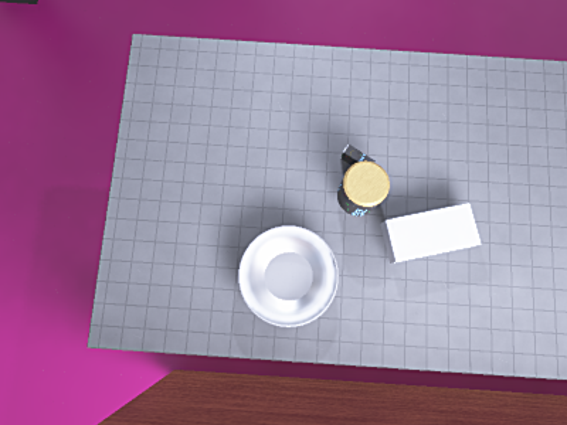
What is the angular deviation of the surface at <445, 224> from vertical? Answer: 90°
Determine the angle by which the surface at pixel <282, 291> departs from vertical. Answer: 89°
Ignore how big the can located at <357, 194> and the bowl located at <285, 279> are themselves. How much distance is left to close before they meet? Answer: 71 mm
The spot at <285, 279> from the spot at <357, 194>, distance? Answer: 202 mm
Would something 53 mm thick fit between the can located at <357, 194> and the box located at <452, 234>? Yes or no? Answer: no
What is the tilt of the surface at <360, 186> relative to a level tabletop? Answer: 0°
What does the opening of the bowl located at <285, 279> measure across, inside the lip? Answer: 158 mm
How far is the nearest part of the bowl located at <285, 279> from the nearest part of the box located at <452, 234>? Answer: 98 mm
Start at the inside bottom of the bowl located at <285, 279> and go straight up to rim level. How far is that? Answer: 50 mm
